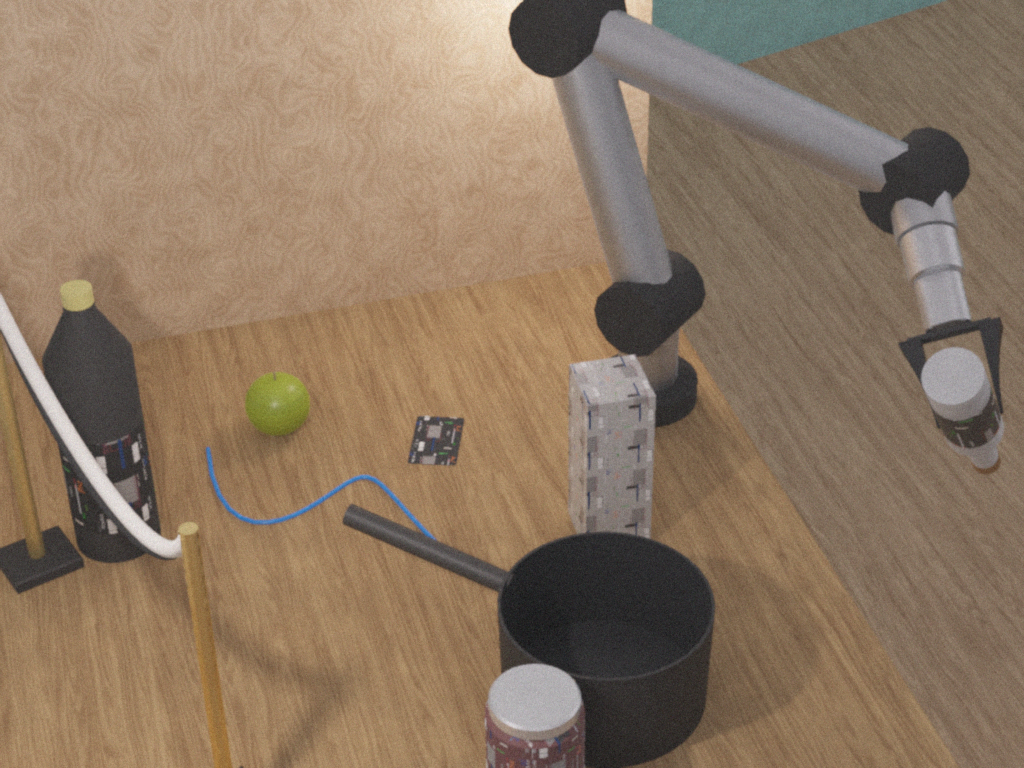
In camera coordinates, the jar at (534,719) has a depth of 1.6 metres.
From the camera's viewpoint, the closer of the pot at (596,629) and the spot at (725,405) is the pot at (596,629).
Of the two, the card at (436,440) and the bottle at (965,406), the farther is the card.
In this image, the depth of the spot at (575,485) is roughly 2.0 metres.
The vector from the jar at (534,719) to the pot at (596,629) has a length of 0.3 metres.
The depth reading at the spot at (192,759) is 1.8 metres.
